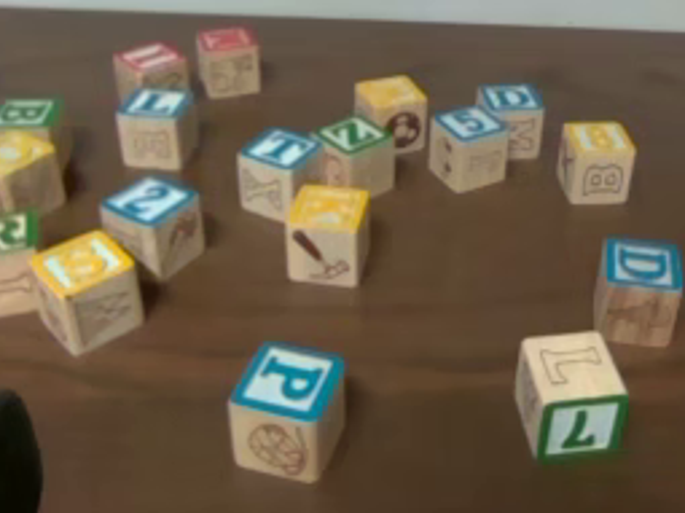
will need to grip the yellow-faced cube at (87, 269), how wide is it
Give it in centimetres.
3.9 centimetres.
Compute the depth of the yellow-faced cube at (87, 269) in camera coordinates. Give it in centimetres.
32.1 centimetres.
